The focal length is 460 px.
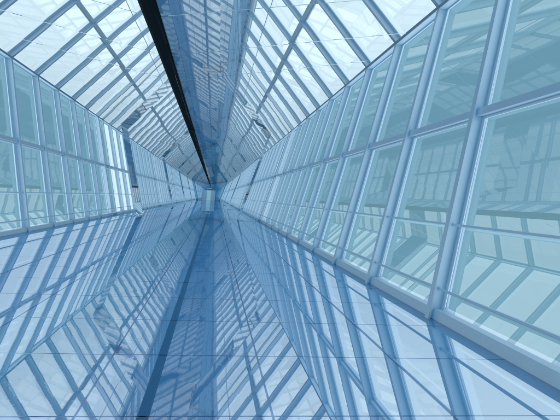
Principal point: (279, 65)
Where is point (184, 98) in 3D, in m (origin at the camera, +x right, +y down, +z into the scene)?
(-2.70, 0.93, 13.08)

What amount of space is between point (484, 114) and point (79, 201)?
99.3 ft

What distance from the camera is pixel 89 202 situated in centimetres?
3154

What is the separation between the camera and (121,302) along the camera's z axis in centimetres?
479

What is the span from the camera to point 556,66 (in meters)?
43.5

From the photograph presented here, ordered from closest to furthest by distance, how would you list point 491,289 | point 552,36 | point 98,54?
point 98,54, point 491,289, point 552,36

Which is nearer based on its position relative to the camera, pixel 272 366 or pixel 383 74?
pixel 272 366

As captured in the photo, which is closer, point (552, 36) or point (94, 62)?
point (94, 62)

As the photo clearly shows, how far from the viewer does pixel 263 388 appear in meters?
2.80

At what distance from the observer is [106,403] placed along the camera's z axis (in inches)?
98.4

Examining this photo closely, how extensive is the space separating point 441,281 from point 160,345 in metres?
2.98

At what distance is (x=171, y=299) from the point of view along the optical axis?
5.03 metres

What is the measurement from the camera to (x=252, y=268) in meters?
7.51

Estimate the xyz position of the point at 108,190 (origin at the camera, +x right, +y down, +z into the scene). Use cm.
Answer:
(-796, 578, 2143)

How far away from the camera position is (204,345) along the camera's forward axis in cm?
355

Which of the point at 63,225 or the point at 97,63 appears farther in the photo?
the point at 63,225

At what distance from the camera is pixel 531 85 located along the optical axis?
137ft

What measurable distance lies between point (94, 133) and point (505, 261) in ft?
107

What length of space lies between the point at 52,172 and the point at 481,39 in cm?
3603

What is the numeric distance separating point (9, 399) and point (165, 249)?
727 cm

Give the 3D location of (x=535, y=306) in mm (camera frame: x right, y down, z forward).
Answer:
(19577, 18439, 35454)

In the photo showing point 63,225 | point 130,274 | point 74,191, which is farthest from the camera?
point 74,191

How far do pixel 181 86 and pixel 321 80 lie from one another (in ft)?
12.3
